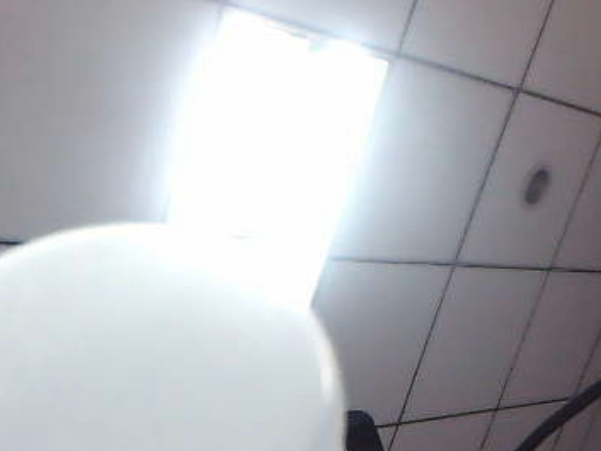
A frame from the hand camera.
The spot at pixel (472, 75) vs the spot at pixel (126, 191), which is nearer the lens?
the spot at pixel (126, 191)
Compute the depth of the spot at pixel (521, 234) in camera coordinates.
around 2.87 meters
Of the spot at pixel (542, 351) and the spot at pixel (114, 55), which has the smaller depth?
the spot at pixel (114, 55)
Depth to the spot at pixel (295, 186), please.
around 2.06 meters
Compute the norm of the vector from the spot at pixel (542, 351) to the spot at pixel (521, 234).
around 0.71 meters
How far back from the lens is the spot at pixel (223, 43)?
around 1.73 meters
